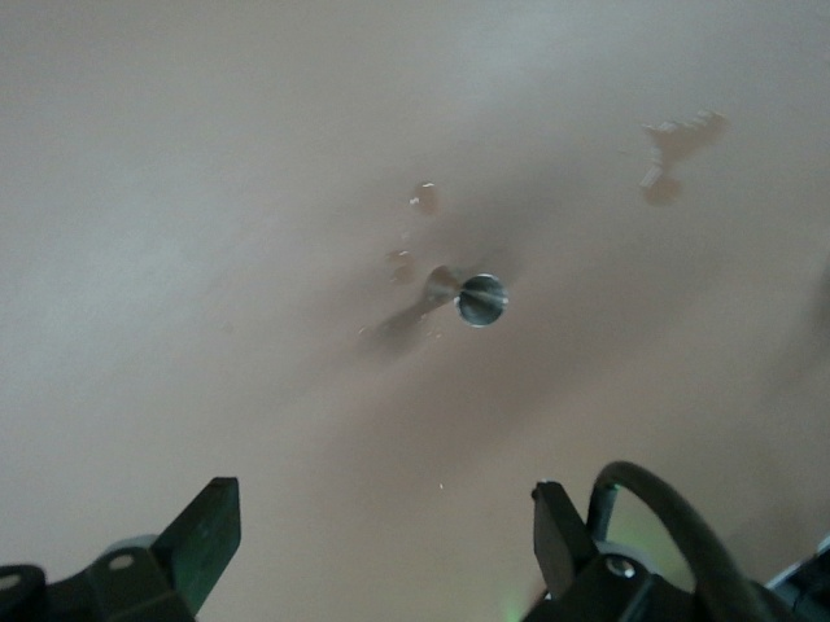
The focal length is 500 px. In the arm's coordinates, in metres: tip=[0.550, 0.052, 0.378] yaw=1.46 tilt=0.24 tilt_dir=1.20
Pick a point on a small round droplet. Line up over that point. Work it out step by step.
Small round droplet: at (424, 195)
Where the gripper would land: (325, 324)
Error right in the image ~ 0.112 m
Error up in the image ~ 0.135 m
Image right, in the arm's axes = (cos(yaw), sin(yaw)) = (cos(1.46), sin(1.46)) = (0.111, 0.994)
Image up, in the arm's axes = (-sin(yaw), cos(yaw)) = (-0.994, 0.111)
Move = error right * image right + error up * image up = 0.112 * (0.111, 0.994) + 0.135 * (-0.994, 0.111) = (-0.122, 0.126) m
Goal = tip + move = (0.550, 0.052) + (-0.122, 0.126) = (0.428, 0.178) m
Length of the move = sqrt((-0.122)**2 + 0.126**2) = 0.175 m
Lined up already (within 0.02 m)? 0.175 >= 0.02, so no
